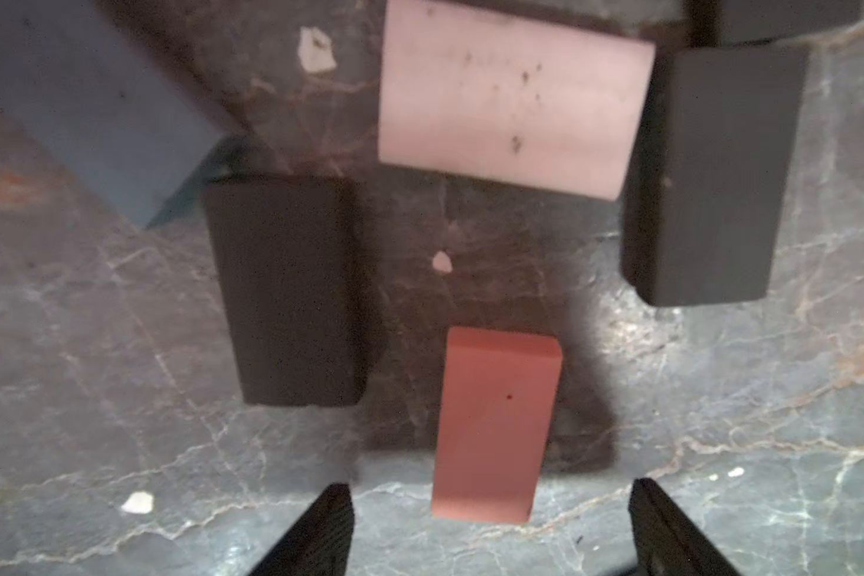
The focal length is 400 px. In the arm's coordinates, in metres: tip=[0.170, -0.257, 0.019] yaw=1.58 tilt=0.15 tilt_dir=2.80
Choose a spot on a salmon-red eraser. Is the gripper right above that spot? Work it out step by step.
Salmon-red eraser: pixel (496, 424)
Spot straight below the gripper: (491, 501)
Gap right in the image ≈ 0.001 m
Gap up in the image ≈ 0.021 m
Image right, in the arm's axes = (cos(yaw), sin(yaw)) = (cos(1.58), sin(1.58)) = (-0.009, 1.000)
Image up, in the arm's axes = (-sin(yaw), cos(yaw)) = (-1.000, -0.009)
Move = gap right * image right + gap up * image up = 0.001 * (-0.009, 1.000) + 0.021 * (-1.000, -0.009) = (-0.021, 0.001) m
Goal = tip + move = (0.170, -0.257) + (-0.021, 0.001) = (0.149, -0.256) m
Distance to move = sqrt((-0.021)^2 + 0.001^2) = 0.021 m
Lined up (within 0.02 m)? 0.021 >= 0.02, so no
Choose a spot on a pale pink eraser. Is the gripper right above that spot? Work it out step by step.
Pale pink eraser: pixel (510, 97)
Spot straight below the gripper: (491, 501)
Gap right in the image ≈ 0.004 m
Gap up in the image ≈ 0.084 m
Image right, in the arm's axes = (cos(yaw), sin(yaw)) = (cos(1.58), sin(1.58)) = (-0.009, 1.000)
Image up, in the arm's axes = (-sin(yaw), cos(yaw)) = (-1.000, -0.009)
Move = gap right * image right + gap up * image up = 0.004 * (-0.009, 1.000) + 0.084 * (-1.000, -0.009) = (-0.084, 0.003) m
Goal = tip + move = (0.170, -0.257) + (-0.084, 0.003) = (0.086, -0.254) m
Distance to move = sqrt((-0.084)^2 + 0.003^2) = 0.084 m
Lined up (within 0.02 m)? 0.084 >= 0.02, so no
